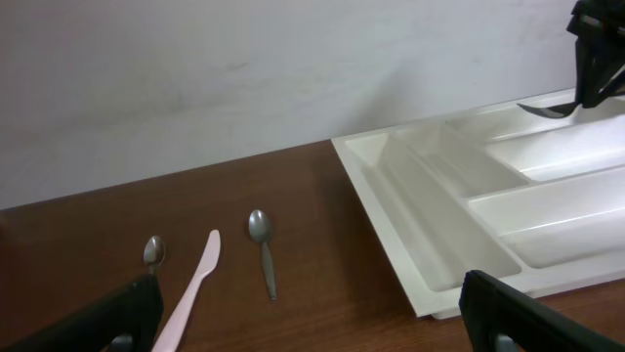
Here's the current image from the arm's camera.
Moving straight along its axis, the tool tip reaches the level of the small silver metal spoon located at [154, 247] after 0.249 meters.
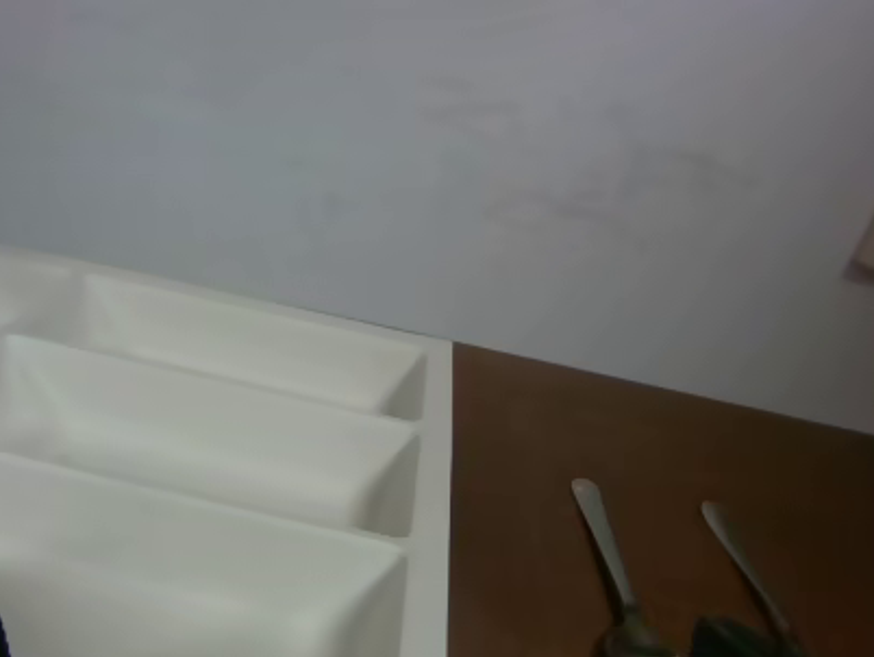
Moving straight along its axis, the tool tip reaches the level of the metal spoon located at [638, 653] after 0.175 meters.
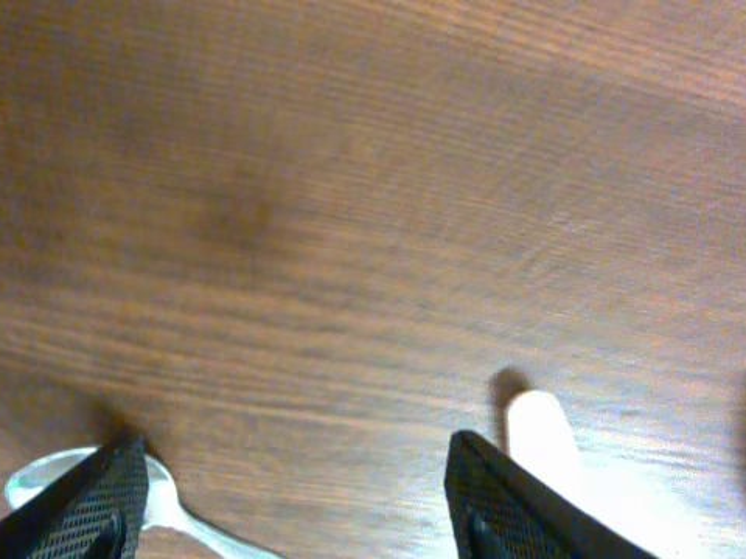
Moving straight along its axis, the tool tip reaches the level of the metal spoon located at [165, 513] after 0.023 meters.
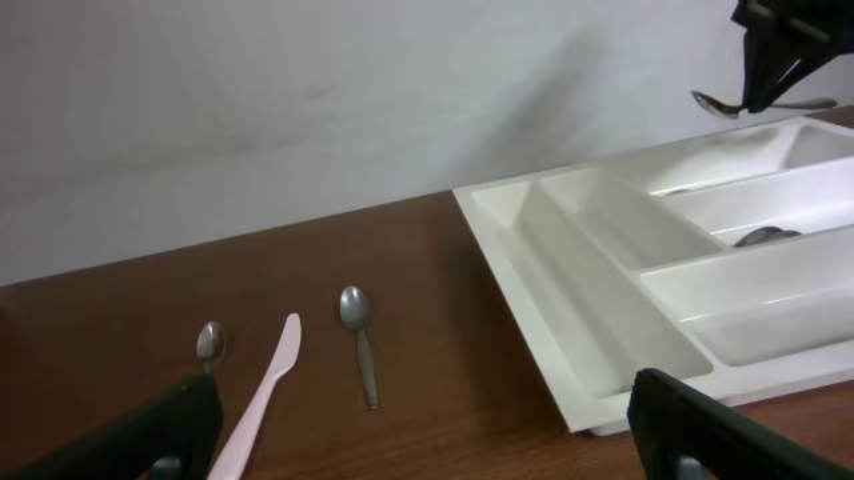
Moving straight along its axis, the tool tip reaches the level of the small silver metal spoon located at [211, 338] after 0.248 meters.
